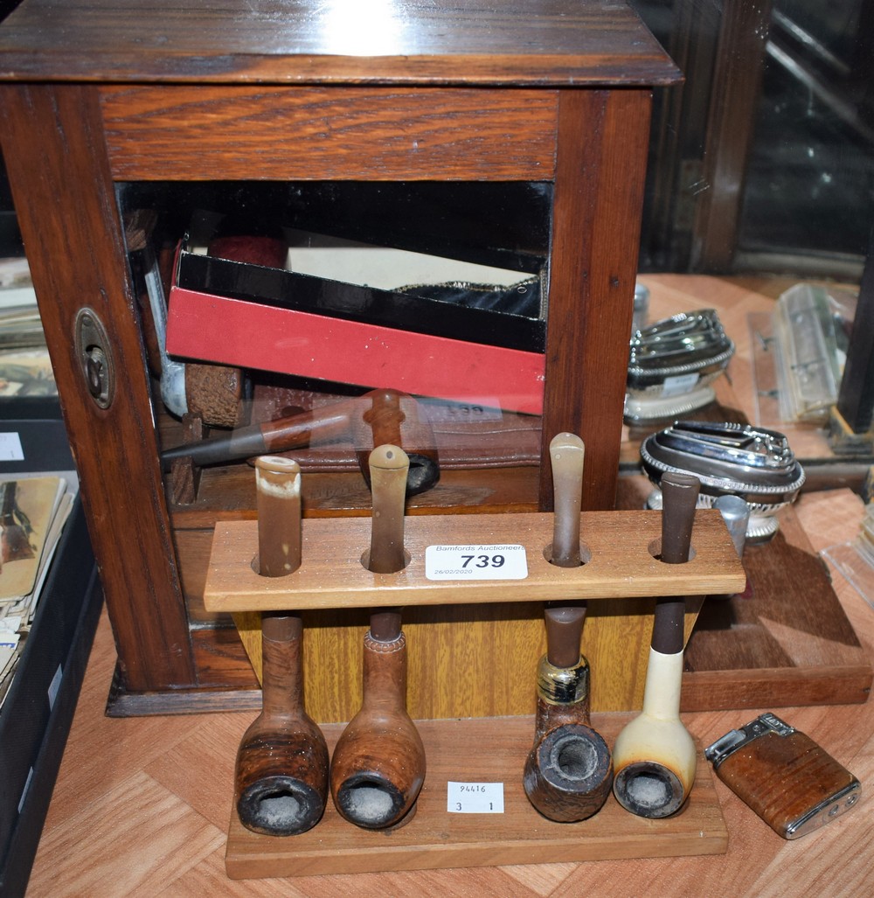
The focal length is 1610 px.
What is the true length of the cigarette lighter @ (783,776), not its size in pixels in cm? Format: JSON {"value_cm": 5.8}
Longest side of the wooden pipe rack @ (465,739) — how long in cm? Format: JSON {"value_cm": 20.0}
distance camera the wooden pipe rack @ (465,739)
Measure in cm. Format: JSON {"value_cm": 64.2}
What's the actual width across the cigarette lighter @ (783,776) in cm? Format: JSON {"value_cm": 3.6}
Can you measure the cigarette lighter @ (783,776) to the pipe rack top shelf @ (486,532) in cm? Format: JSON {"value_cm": 15.8}
